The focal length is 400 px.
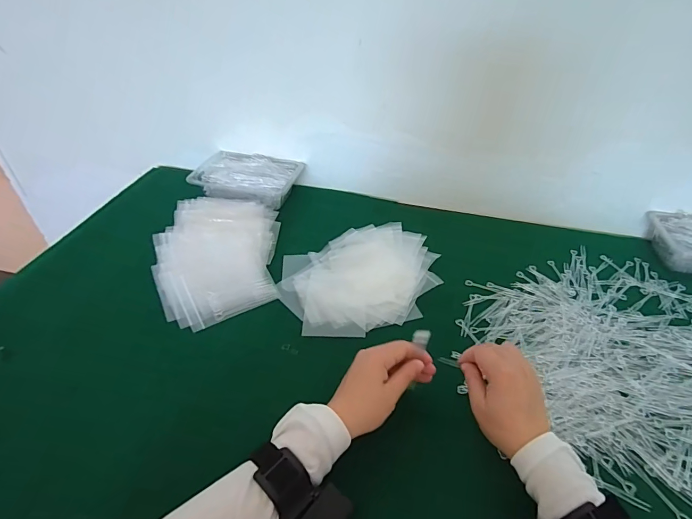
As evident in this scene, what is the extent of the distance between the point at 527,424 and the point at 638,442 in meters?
0.17

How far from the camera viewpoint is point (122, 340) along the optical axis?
2.324ft

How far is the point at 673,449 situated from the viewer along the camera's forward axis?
1.299ft

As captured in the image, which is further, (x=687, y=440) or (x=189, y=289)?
(x=189, y=289)

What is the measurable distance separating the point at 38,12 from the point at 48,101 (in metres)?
0.17

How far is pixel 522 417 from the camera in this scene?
0.35 metres

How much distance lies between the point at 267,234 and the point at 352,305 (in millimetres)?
187

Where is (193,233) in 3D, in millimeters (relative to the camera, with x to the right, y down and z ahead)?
(-216, -38, 603)

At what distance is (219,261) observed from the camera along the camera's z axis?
1.915ft

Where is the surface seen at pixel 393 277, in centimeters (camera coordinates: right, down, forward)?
(7.4, 2.7, 58.8)

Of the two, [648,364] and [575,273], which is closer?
[648,364]

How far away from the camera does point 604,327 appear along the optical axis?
520 mm

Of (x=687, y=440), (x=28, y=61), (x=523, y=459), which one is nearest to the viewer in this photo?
(x=523, y=459)

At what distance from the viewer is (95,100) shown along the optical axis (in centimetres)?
98.2

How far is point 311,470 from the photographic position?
35.6 cm

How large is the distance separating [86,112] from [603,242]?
3.760ft

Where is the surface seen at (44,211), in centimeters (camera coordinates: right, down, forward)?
(-70.5, -11.4, 103.3)

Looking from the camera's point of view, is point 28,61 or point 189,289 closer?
point 189,289

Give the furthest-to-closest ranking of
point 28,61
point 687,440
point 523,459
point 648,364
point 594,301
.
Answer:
1. point 28,61
2. point 594,301
3. point 648,364
4. point 687,440
5. point 523,459

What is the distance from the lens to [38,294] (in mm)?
617

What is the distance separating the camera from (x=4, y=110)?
900 mm

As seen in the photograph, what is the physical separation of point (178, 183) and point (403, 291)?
536mm

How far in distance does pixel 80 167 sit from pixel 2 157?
0.14 metres
